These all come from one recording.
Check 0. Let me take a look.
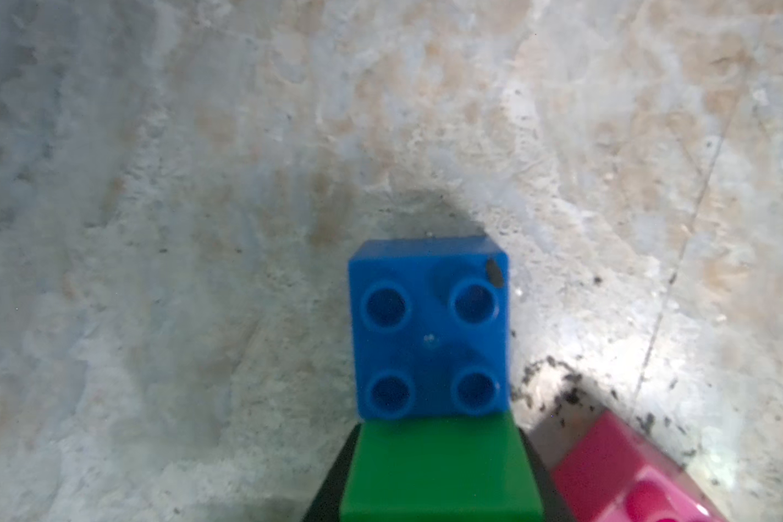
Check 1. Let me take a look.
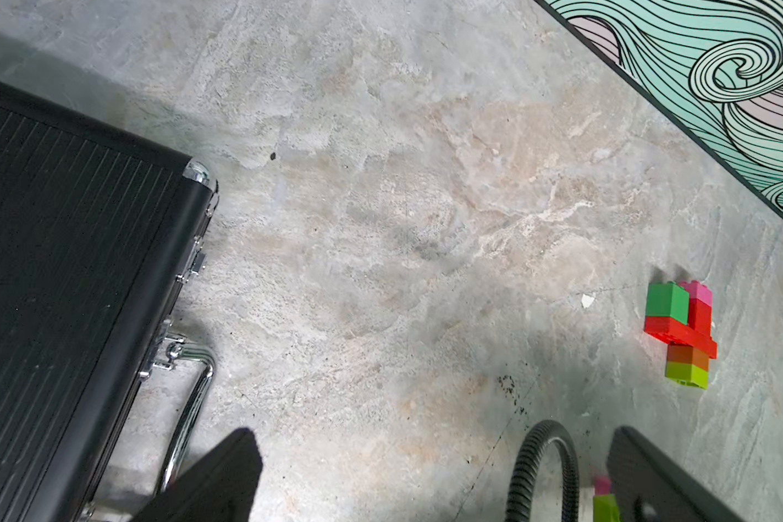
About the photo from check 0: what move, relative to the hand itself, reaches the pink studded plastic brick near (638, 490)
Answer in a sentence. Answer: The hand-frame displacement from the fingertips to the pink studded plastic brick near (638, 490) is 4.7 cm to the right, 0.1 cm down and 1.2 cm back.
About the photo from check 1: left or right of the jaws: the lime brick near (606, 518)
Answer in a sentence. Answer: To center on the lime brick near (606, 518), the arm must translate right.
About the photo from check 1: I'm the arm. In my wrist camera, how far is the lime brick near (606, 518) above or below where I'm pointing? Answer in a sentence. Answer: In tool coordinates, the vertical delta from the gripper's pointing axis to the lime brick near (606, 518) is 27.6 cm down.
